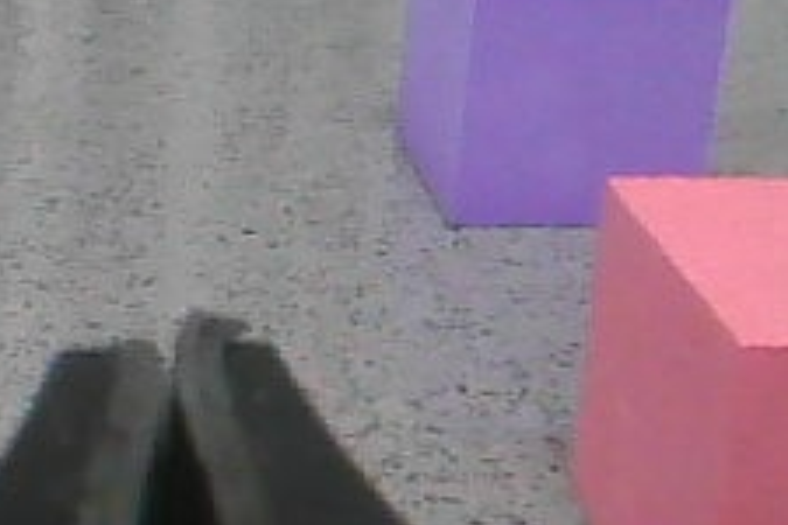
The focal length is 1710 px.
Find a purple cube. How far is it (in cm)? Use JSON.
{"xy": [565, 47], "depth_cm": 39.7}
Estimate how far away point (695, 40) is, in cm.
39.9
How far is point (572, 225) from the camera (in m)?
0.412
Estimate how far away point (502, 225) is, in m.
0.411
